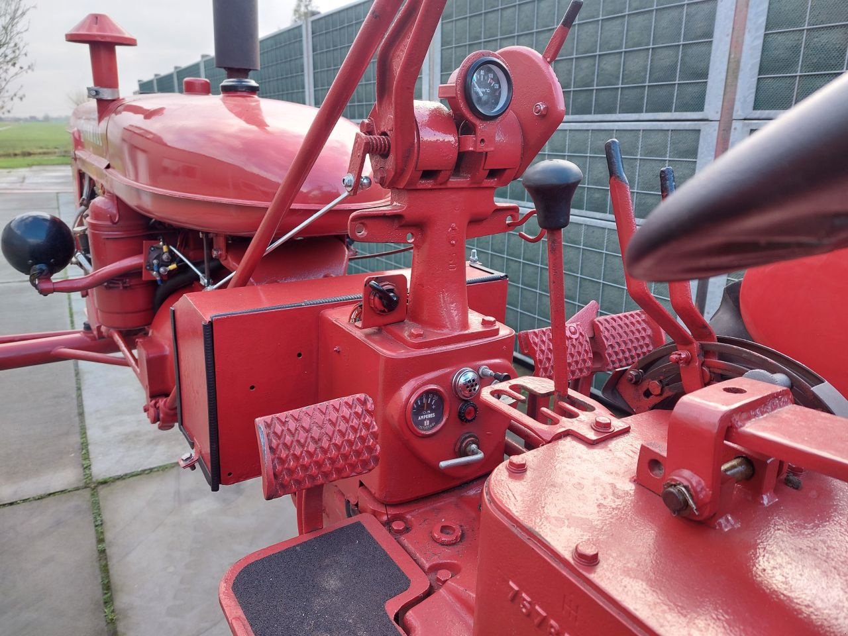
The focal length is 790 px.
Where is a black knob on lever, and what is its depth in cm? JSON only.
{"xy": [552, 191], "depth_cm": 87.0}
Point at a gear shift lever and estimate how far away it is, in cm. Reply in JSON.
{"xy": [554, 218], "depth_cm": 88.0}
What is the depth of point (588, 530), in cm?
67.9
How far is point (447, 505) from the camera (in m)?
1.131
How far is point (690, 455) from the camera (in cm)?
67.6
